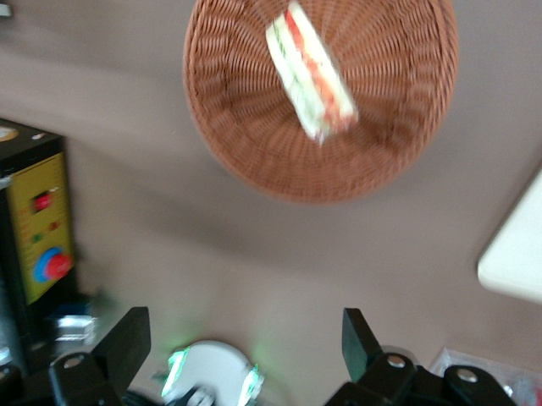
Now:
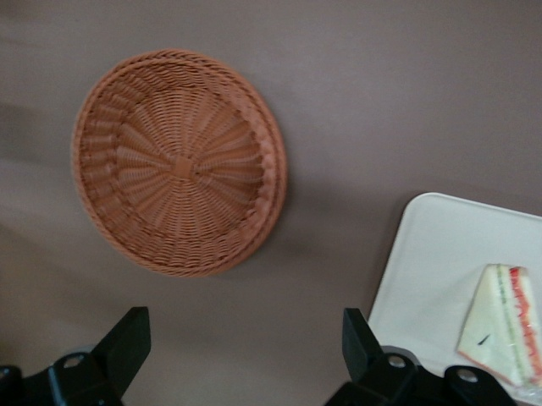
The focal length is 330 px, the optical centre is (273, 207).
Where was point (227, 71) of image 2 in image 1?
out of view
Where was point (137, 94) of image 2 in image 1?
out of view
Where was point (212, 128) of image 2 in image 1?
[354, 29]
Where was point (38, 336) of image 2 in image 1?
[132, 255]
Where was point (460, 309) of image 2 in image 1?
out of view
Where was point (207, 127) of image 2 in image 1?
[346, 27]
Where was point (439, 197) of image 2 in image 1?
out of view
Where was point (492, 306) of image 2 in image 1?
out of view
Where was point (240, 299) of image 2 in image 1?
[351, 225]
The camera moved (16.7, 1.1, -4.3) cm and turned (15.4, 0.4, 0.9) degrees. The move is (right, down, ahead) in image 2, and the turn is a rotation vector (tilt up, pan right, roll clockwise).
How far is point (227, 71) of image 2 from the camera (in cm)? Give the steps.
Same point in image 1: out of view, so can't triangulate
Depth by eye: about 38.2 cm
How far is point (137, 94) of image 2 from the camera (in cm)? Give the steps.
Same point in image 1: out of view, so can't triangulate
Depth by eye: about 44.0 cm
